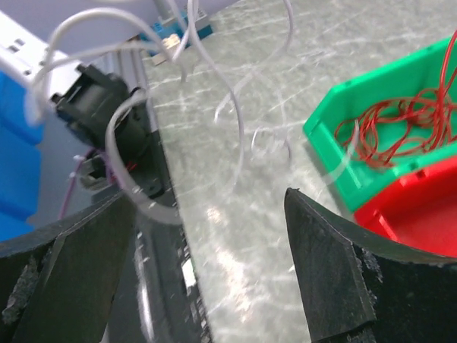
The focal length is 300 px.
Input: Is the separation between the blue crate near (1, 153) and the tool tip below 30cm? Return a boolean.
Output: false
